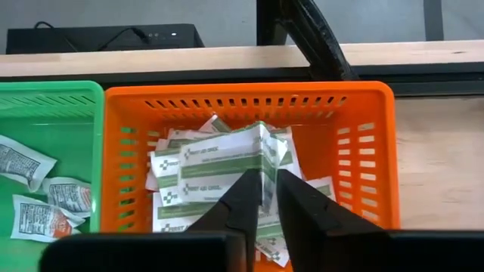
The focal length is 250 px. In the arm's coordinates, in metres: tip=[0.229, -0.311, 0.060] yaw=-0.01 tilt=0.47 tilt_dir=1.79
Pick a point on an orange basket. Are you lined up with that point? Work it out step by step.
Orange basket: at (338, 113)
Where the gripper would land: (271, 175)
Gap right in the image ≈ 0.043 m
Gap up in the image ≈ 0.037 m
Image right, in the arm's axes = (cos(yaw), sin(yaw)) = (cos(-0.01), sin(-0.01)) = (1.000, -0.010)
Image up, in the arm's axes = (-sin(yaw), cos(yaw)) = (0.010, 1.000)
Move = gap right * image right + gap up * image up = 0.043 * (1.000, -0.010) + 0.037 * (0.010, 1.000) = (0.043, 0.037) m
Target = tip + move = (0.229, -0.311) + (0.043, 0.037) = (0.272, -0.274) m
Length of the move = sqrt(0.043^2 + 0.037^2) = 0.057 m
Lined up (within 0.02 m)? 0.057 >= 0.02, so no
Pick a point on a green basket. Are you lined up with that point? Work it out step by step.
Green basket: at (51, 110)
Where the gripper would land: (271, 175)
Gap right in the image ≈ -0.147 m
Gap up in the image ≈ 0.040 m
Image right, in the arm's axes = (cos(yaw), sin(yaw)) = (cos(-0.01), sin(-0.01)) = (1.000, -0.010)
Image up, in the arm's axes = (-sin(yaw), cos(yaw)) = (0.010, 1.000)
Move = gap right * image right + gap up * image up = -0.147 * (1.000, -0.010) + 0.040 * (0.010, 1.000) = (-0.147, 0.041) m
Target = tip + move = (0.229, -0.311) + (-0.147, 0.041) = (0.082, -0.270) m
Length of the move = sqrt((-0.147)^2 + 0.041^2) = 0.153 m
Lined up (within 0.02 m)? 0.153 >= 0.02, so no
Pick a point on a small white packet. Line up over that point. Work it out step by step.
Small white packet: at (68, 192)
Where the gripper would land: (271, 175)
Gap right in the image ≈ -0.143 m
Gap up in the image ≈ -0.016 m
Image right, in the arm's axes = (cos(yaw), sin(yaw)) = (cos(-0.01), sin(-0.01)) = (1.000, -0.010)
Image up, in the arm's axes = (-sin(yaw), cos(yaw)) = (0.010, 1.000)
Move = gap right * image right + gap up * image up = -0.143 * (1.000, -0.010) + (-0.016) * (0.010, 1.000) = (-0.143, -0.015) m
Target = tip + move = (0.229, -0.311) + (-0.143, -0.015) = (0.086, -0.326) m
Length of the move = sqrt((-0.143)^2 + (-0.015)^2) = 0.144 m
Already lined up (within 0.02 m)? 0.144 >= 0.02, so no
